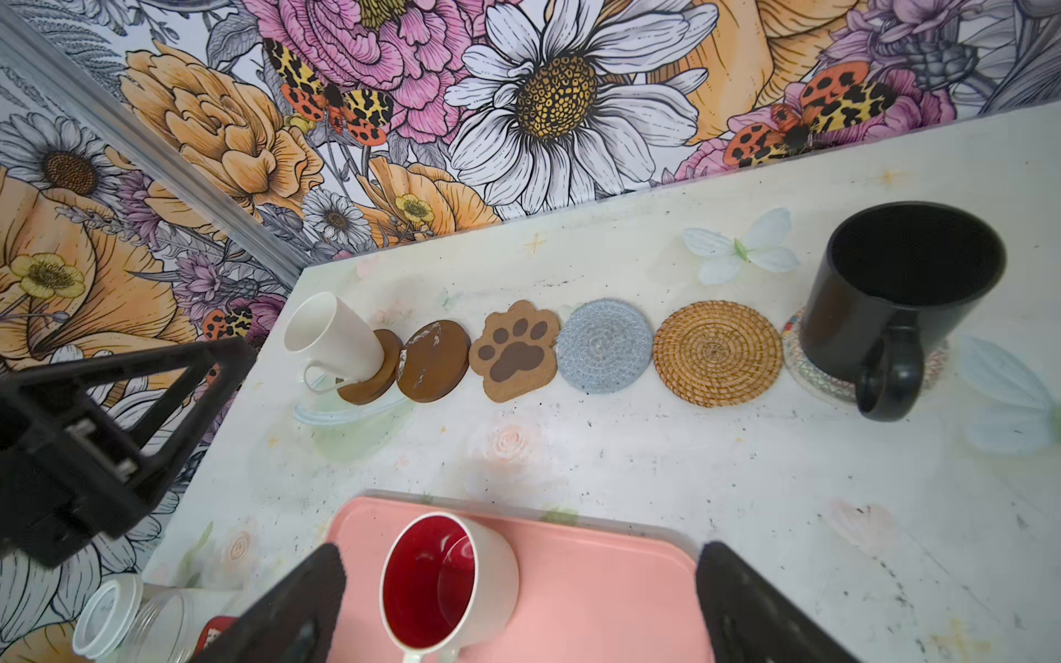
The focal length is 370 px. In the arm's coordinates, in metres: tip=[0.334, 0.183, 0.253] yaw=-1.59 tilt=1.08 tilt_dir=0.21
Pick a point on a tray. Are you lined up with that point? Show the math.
Tray: pixel (605, 604)
Going straight down, the gripper lands at: (641, 590)
Error right in the image ≈ -0.028 m
Error up in the image ≈ -0.009 m
Image right, in the arm's axes = (cos(yaw), sin(yaw)) = (cos(-1.59), sin(-1.59)) = (-0.019, -1.000)
Image up, in the arm's axes = (-sin(yaw), cos(yaw)) = (1.000, -0.019)
Move = error right × image right + error up × image up = -0.028 × (-0.019, -1.000) + (-0.009) × (1.000, -0.019) = (-0.008, 0.028) m
Target = tip + move = (0.334, 0.183) + (-0.008, 0.028) = (0.326, 0.211) m
Distance to move = √((-0.008)² + 0.028²) = 0.029 m
Lined up (within 0.02 m)? 0.029 ≥ 0.02, so no
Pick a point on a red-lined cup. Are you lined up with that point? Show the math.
Red-lined cup: pixel (451, 572)
Going straight down, the gripper lands at: (641, 590)
Error right in the image ≈ -0.162 m
Error up in the image ≈ 0.016 m
Image right, in the arm's axes = (cos(yaw), sin(yaw)) = (cos(-1.59), sin(-1.59)) = (-0.019, -1.000)
Image up, in the arm's axes = (-sin(yaw), cos(yaw)) = (1.000, -0.019)
Move = error right × image right + error up × image up = -0.162 × (-0.019, -1.000) + 0.016 × (1.000, -0.019) = (0.019, 0.162) m
Target = tip + move = (0.334, 0.183) + (0.019, 0.162) = (0.353, 0.345) m
Distance to move = √(0.019² + 0.162²) = 0.163 m
Lined up (within 0.02 m)? 0.163 ≥ 0.02, so no
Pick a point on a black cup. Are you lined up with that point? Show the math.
Black cup: pixel (915, 258)
Going straight down, the gripper lands at: (641, 590)
Error right in the image ≈ 0.224 m
Error up in the image ≈ 0.178 m
Image right, in the arm's axes = (cos(yaw), sin(yaw)) = (cos(-1.59), sin(-1.59)) = (-0.019, -1.000)
Image up, in the arm's axes = (-sin(yaw), cos(yaw)) = (1.000, -0.019)
Move = error right × image right + error up × image up = 0.224 × (-0.019, -1.000) + 0.178 × (1.000, -0.019) = (0.174, -0.227) m
Target = tip + move = (0.334, 0.183) + (0.174, -0.227) = (0.508, -0.044) m
Distance to move = √(0.174² + (-0.227)²) = 0.286 m
Lined up (within 0.02 m)? 0.286 ≥ 0.02, so no
